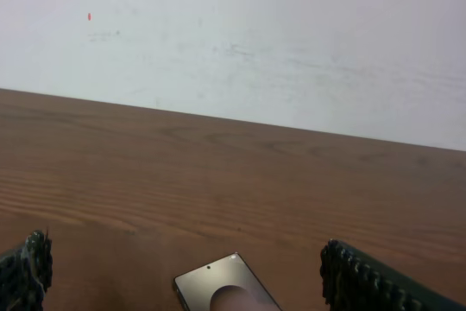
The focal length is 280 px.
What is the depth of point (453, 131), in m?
0.65
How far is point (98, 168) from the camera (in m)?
0.41
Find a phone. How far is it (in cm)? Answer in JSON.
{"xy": [220, 288], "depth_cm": 25.9}
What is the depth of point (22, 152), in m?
0.41
